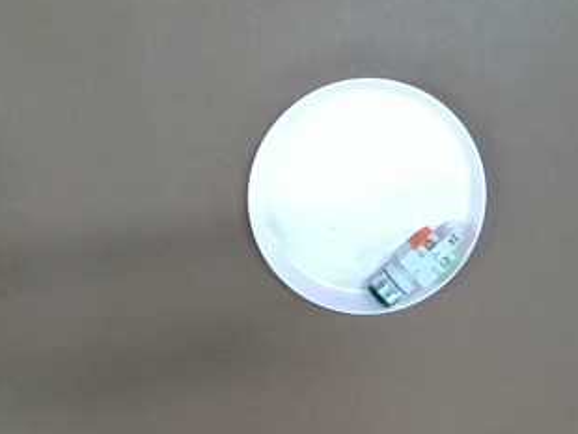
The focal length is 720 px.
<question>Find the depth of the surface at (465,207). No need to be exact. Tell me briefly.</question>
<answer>Close to 572 mm.</answer>
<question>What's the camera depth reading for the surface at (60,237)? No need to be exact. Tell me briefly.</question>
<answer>About 594 mm.</answer>
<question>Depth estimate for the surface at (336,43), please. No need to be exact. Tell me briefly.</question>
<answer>I'd estimate 563 mm.</answer>
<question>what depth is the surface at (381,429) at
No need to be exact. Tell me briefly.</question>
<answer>It's roughly 608 mm from the lens.</answer>
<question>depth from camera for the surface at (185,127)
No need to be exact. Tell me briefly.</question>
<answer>577 mm, roughly.</answer>
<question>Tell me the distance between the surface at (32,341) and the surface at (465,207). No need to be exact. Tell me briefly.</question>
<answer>Looks like 376 mm.</answer>
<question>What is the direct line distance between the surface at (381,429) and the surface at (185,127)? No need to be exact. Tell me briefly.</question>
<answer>Best guess: 301 mm.</answer>
